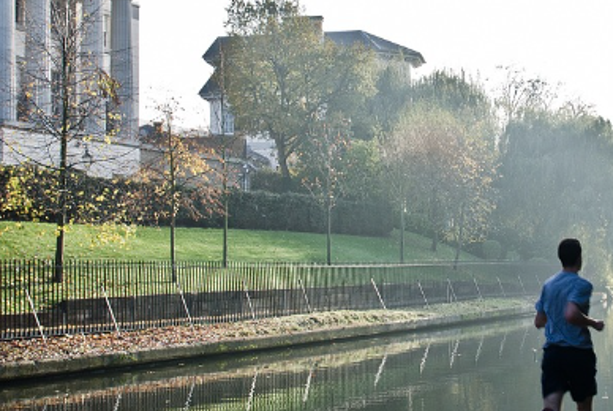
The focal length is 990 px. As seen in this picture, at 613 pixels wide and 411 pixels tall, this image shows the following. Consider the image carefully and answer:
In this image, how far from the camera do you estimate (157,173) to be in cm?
3165

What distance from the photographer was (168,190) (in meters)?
33.9

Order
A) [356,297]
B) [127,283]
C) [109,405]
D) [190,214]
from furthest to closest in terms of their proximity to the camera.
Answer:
[190,214], [356,297], [127,283], [109,405]

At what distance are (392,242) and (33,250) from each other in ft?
81.1

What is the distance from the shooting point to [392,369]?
67.7ft

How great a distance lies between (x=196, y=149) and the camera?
3430 cm

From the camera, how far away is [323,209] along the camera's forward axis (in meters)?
46.1

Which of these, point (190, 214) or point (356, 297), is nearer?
point (356, 297)

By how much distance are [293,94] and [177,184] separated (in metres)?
16.6

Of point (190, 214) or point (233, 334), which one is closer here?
point (233, 334)

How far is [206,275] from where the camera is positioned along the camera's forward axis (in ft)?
87.2

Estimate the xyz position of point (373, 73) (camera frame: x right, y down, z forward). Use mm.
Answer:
(3851, -7560, 56497)

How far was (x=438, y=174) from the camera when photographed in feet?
145

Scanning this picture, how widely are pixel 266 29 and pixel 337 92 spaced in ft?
16.5

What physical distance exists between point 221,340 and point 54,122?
812cm

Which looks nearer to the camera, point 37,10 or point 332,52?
point 37,10

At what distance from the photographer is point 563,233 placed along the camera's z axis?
154 ft

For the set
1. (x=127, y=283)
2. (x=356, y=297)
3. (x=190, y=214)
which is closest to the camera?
(x=127, y=283)

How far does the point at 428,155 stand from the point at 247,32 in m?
12.6

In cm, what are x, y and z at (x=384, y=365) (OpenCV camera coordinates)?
(169, 346, 2134)

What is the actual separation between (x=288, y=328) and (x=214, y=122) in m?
36.6

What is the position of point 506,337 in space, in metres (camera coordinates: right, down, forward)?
(6.05, 3.99, 29.78)

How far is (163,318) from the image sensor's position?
79.4 feet
